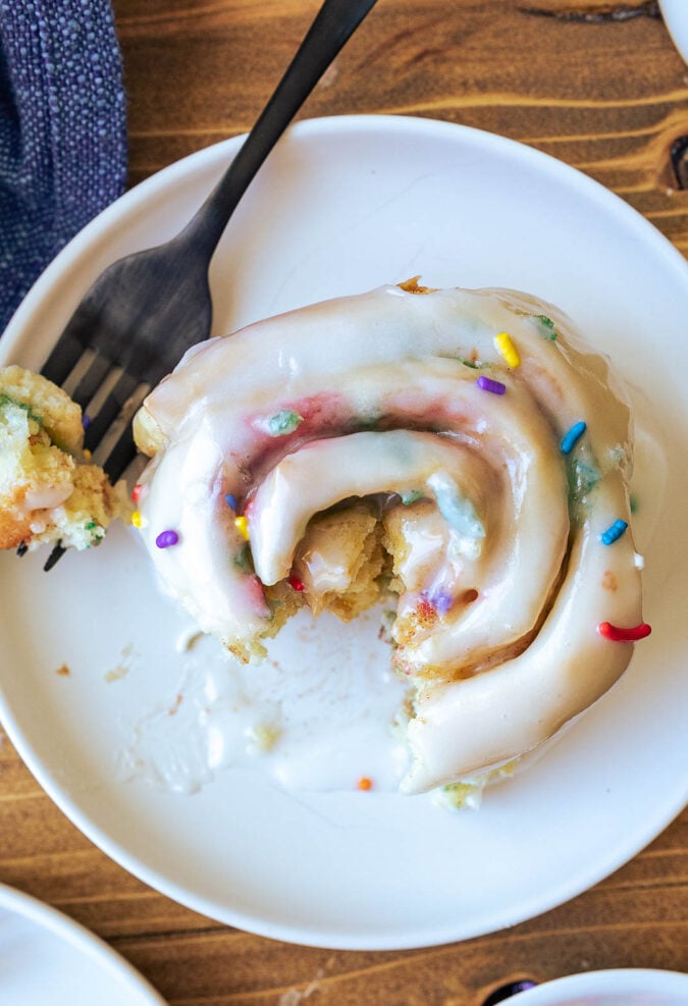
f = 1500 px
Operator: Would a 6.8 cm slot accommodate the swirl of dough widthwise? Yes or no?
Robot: No
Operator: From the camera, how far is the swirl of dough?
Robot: Approximately 31.4 cm
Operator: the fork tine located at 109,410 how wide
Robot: Approximately 0.4 cm
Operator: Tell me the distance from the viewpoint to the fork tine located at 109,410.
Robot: Approximately 34.7 cm
